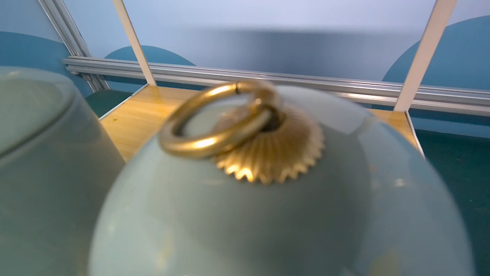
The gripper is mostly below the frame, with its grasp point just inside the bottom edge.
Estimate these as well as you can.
Question: Should the end effector go left or right so it's aligned with the grey-blue tea canister at pixel 43,162?
Answer: left

Question: Distance between end-effector fingertips and the lid at pixel 14,99 in centimetres? Round it.
Answer: about 12 cm

Question: How much higher or lower than the tool line is the grey-blue tea canister at pixel 43,162, as seen by the wrist camera in centimetres? Round it.
Answer: 5 cm up

